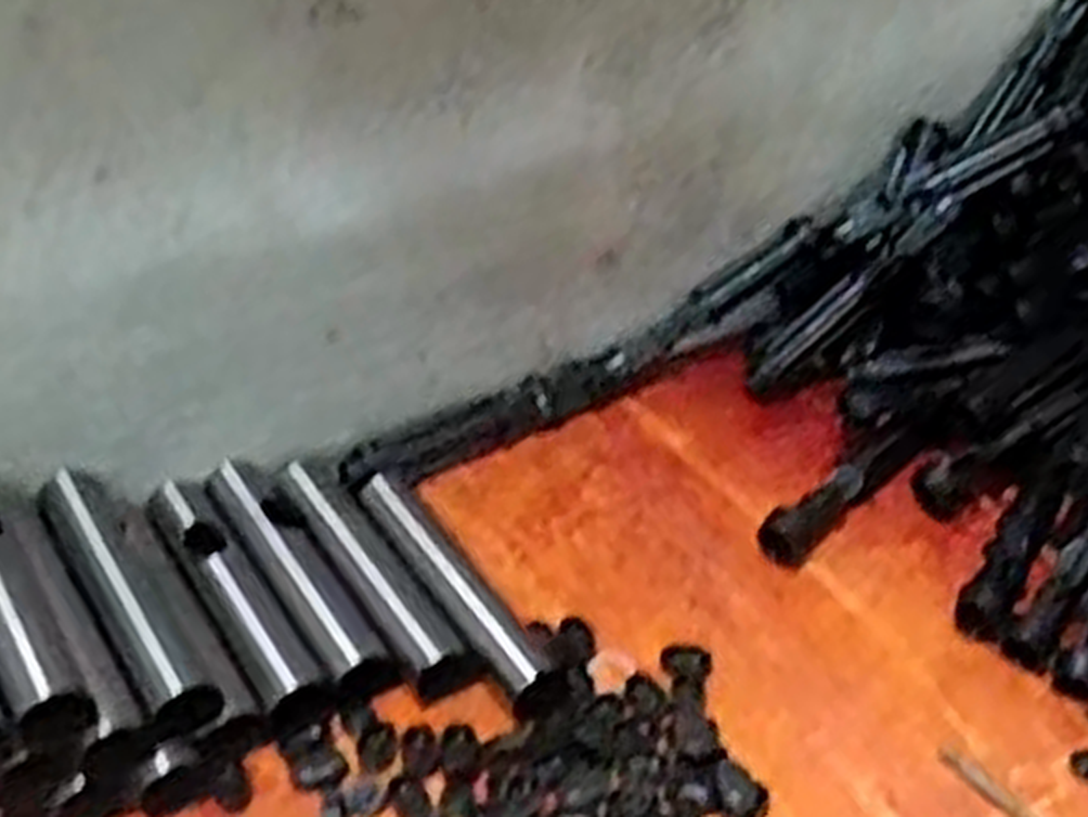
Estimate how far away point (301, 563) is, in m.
0.571
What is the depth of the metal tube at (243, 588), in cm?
57.3
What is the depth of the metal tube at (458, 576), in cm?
58.8
